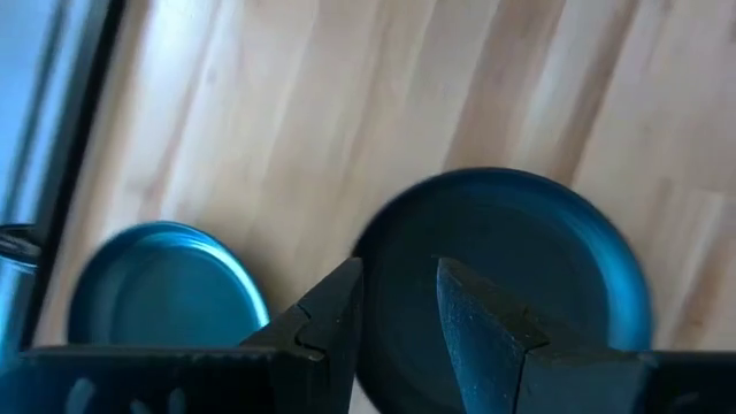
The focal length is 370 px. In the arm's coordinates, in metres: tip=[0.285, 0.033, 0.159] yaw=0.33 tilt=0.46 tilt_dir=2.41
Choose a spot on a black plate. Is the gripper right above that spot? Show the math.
Black plate: pixel (495, 217)
Spot straight below the gripper: (440, 248)
Offset right in the image ≈ 0.038 m
Offset up in the image ≈ 0.022 m
Image right, in the arm's axes = (cos(yaw), sin(yaw)) = (cos(0.33), sin(0.33)) = (0.946, 0.324)
Image up, in the arm's axes = (-sin(yaw), cos(yaw)) = (-0.324, 0.946)
Move = offset right × image right + offset up × image up = 0.038 × (0.946, 0.324) + 0.022 × (-0.324, 0.946) = (0.029, 0.033) m
Target = tip + move = (0.285, 0.033) + (0.029, 0.033) = (0.314, 0.066) m
Length of the move = √(0.029² + 0.033²) = 0.044 m
Lined up (within 0.02 m)? 0.044 ≥ 0.02, so no
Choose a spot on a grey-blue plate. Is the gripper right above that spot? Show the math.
Grey-blue plate: pixel (167, 293)
Spot straight below the gripper: (440, 248)
Offset right in the image ≈ -0.232 m
Offset up in the image ≈ -0.041 m
Image right, in the arm's axes = (cos(yaw), sin(yaw)) = (cos(0.33), sin(0.33)) = (0.946, 0.324)
Image up, in the arm's axes = (-sin(yaw), cos(yaw)) = (-0.324, 0.946)
Move = offset right × image right + offset up × image up = -0.232 × (0.946, 0.324) + (-0.041) × (-0.324, 0.946) = (-0.206, -0.114) m
Target = tip + move = (0.285, 0.033) + (-0.206, -0.114) = (0.079, -0.081) m
Length of the move = √((-0.206)² + (-0.114)²) = 0.235 m
Lined up (within 0.02 m)? 0.235 ≥ 0.02, so no
